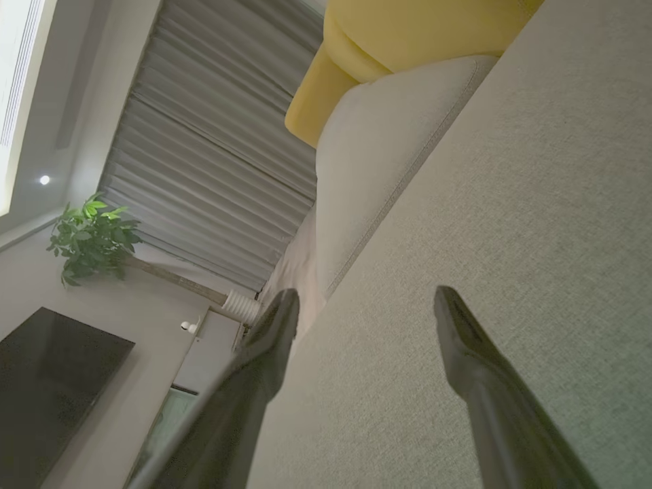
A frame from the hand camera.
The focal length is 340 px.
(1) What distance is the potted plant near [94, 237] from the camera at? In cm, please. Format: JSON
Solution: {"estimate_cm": 318.1}
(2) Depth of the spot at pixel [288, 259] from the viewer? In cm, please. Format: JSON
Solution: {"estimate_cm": 368.2}
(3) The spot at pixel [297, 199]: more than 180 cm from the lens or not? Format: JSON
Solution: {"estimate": true}
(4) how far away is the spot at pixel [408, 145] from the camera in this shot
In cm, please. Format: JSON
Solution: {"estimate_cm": 60.1}
